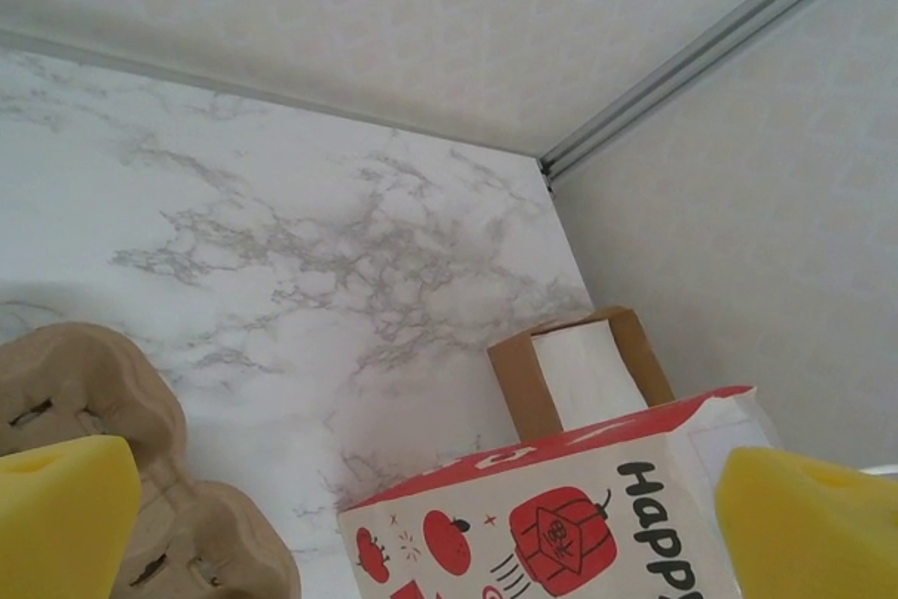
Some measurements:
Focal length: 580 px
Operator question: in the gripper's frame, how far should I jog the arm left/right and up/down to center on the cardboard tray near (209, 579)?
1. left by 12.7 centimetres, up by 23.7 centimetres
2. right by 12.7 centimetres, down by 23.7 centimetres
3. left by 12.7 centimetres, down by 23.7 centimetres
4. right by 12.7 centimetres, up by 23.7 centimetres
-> 3
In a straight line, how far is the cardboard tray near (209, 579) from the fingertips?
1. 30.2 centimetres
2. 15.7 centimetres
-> 1
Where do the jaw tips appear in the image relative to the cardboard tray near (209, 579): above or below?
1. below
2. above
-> 2
